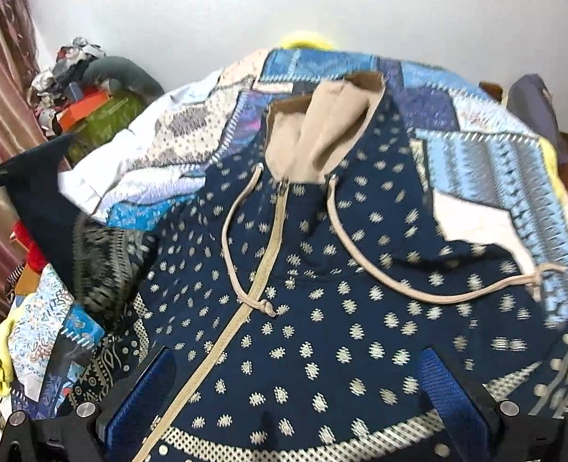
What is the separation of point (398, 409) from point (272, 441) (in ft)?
0.282

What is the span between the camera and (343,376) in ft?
0.569

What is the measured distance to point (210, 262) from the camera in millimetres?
313

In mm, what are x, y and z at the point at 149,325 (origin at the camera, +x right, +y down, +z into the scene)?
(-167, 112, 315)

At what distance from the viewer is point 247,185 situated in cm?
32.4

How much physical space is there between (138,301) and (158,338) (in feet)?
0.257

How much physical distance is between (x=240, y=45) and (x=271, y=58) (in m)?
0.865

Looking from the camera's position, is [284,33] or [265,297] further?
[284,33]

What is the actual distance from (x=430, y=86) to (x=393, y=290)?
0.404 m

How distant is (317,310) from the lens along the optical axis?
8.71 inches

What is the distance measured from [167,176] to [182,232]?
0.645ft

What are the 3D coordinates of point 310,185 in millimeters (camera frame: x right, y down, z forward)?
(23, -41, 254)

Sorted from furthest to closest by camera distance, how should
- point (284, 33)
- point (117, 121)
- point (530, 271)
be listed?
1. point (117, 121)
2. point (284, 33)
3. point (530, 271)

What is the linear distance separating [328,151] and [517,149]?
257mm

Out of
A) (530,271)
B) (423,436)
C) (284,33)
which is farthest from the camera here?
(284,33)

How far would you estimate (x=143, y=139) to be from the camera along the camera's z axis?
661 millimetres

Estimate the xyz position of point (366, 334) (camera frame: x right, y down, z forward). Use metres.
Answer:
(0.059, 0.074, 0.193)

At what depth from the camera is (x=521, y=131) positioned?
29.0cm

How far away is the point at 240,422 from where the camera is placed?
6.76 inches

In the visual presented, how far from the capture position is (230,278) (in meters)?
0.282

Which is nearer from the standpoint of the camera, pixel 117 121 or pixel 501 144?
pixel 501 144

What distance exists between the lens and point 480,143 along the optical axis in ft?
1.004

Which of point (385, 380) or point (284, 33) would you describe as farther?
point (284, 33)
